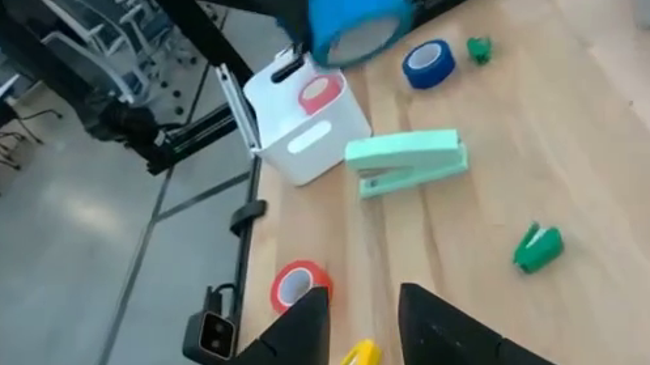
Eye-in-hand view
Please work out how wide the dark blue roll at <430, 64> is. Around 6.0 centimetres, I'd say.
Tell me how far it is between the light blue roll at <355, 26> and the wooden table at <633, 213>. approx 24.9 centimetres
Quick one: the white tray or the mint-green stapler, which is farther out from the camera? The white tray, it's more distant.
